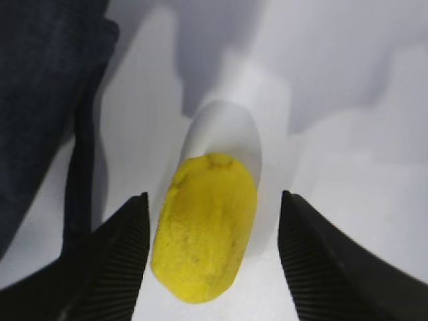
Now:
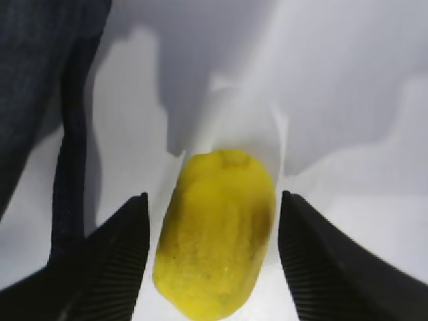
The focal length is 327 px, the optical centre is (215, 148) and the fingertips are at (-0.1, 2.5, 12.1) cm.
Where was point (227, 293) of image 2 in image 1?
[212, 275]
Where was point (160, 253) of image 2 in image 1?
[156, 241]
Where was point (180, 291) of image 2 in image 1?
[173, 274]
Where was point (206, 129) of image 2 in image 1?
[198, 136]
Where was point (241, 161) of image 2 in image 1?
[225, 163]
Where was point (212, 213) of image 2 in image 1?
[199, 206]
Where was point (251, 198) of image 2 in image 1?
[232, 193]
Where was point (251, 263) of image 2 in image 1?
[232, 248]
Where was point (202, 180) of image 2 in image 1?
[191, 179]
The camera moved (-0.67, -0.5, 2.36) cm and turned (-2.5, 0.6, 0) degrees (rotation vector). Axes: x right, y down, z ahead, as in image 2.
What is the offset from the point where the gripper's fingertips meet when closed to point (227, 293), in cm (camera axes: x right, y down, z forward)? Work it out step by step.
Same point in image 1: (212, 275)
Lens distortion: small
Corrected for the turn = (212, 275) rotated by (2.5, -0.6, 0) degrees = (209, 259)
Shift in y = 259 - 293 = -34 px
Pixels from centre = 259 - 148 = 111 px
Depth = (focal length × move down - pixels from centre × move ahead) / shift = (327 × (-0.5) - 111 × 2.36) / (-34) = (-163.5 - 261.96) / (-34) = -425.46 / (-34) = 12.5 cm
Right of the camera = (x - centre x) × depth / focal length = (227 - 215) × 12.5 / 327 = 0.5 cm
Down from the camera = (y - centre y) × depth / focal length = (293 - 148) × 12.5 / 327 = 5.5 cm
Offset = (right, down, depth) - fingertips = (0.5, 5.5, 12.5) - (-0.1, 2.5, 12.1) = (0.6, 3.0, 0.4) cm
If I closed now, would that point be between the fingertips? no
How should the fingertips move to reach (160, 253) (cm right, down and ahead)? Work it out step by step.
Same point in image 1: (156, 241)
Lens distortion: small
Corrected for the turn = (156, 241) rotated by (2.5, -0.6, 0) degrees = (153, 226)
Shift in y = 226 - 253 = -27 px
Pixels from centre = 226 - 148 = 78 px
Depth = (focal length × move down - pixels from centre × move ahead) / shift = (327 × (-0.5) - 78 × 2.36) / (-27) = (-163.5 - 184.08) / (-27) = -347.58 / (-27) = 12.9 cm
Right of the camera = (x - centre x) × depth / focal length = (160 - 215) × 12.9 / 327 = -2.2 cm
Down from the camera = (y - centre y) × depth / focal length = (253 - 148) × 12.9 / 327 = 4.1 cm
Offset = (right, down, depth) - fingertips = (-2.2, 4.1, 12.9) - (-0.1, 2.5, 12.1) = (-2.1, 1.6, 0.8) cm
If I closed now, would that point be between the fingertips? maybe
